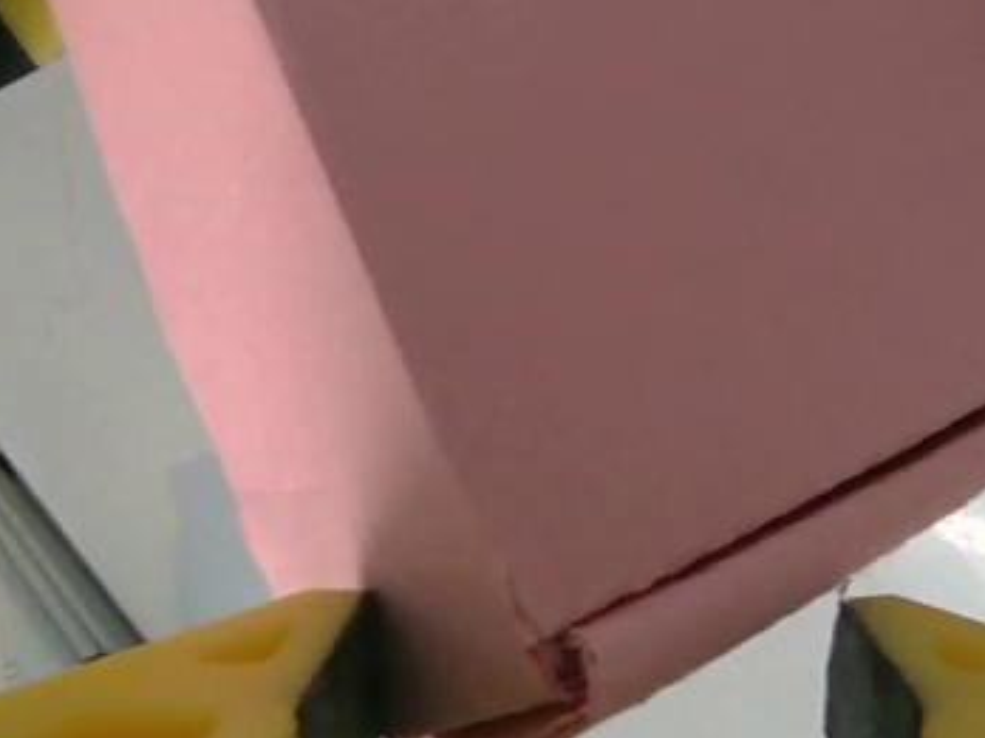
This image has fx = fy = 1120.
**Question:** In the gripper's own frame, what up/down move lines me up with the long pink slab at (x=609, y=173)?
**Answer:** up: 1.4 inches

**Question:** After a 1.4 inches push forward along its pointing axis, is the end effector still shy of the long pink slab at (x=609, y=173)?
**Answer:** no

